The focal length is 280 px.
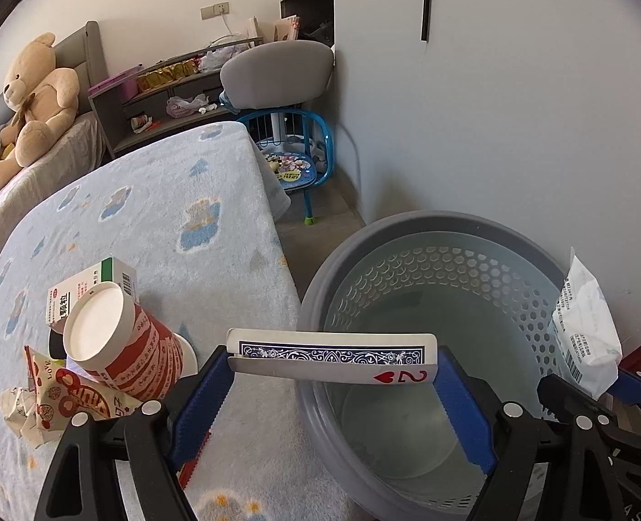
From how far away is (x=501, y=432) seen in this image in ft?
0.183

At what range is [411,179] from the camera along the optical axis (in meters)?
0.573

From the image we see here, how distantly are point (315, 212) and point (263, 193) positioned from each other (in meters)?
0.687

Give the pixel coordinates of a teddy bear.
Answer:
[30, 104]

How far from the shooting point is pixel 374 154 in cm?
72.2

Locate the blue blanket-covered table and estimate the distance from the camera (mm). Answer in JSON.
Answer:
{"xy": [149, 227], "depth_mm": 292}

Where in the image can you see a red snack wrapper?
(58, 386)

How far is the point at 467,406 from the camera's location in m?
0.070

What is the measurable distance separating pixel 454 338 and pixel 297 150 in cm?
89.6

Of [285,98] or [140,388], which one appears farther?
[285,98]

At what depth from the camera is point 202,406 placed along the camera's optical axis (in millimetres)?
77

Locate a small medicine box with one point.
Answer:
(80, 281)

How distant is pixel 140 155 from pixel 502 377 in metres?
0.718

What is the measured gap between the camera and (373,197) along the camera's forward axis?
81.0 cm

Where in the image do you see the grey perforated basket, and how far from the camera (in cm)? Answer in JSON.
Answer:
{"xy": [467, 241], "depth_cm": 24.8}

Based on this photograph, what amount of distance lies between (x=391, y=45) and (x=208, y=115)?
2.851 ft

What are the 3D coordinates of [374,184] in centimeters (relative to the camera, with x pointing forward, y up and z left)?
(77.3, 21.8, -15.2)

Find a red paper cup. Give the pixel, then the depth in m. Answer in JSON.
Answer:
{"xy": [121, 341], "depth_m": 0.114}

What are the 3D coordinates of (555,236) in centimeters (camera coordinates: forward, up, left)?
(25.4, 3.7, -28.7)

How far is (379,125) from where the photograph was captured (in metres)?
0.640

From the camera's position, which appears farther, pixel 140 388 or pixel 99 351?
pixel 140 388

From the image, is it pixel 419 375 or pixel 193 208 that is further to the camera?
pixel 193 208

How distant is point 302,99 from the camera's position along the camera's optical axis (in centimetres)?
83.1
